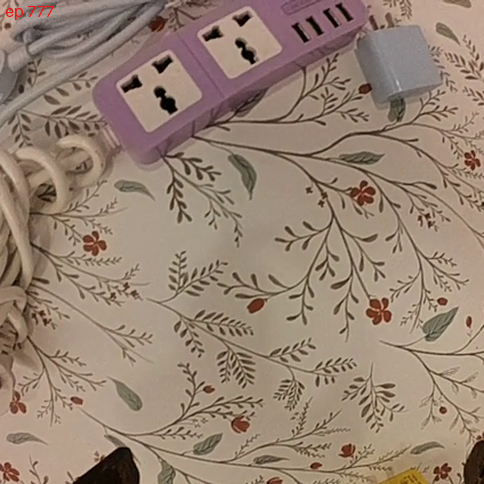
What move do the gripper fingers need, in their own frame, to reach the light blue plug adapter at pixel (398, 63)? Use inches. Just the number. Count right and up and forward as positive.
2.4, 4.5, 6.8
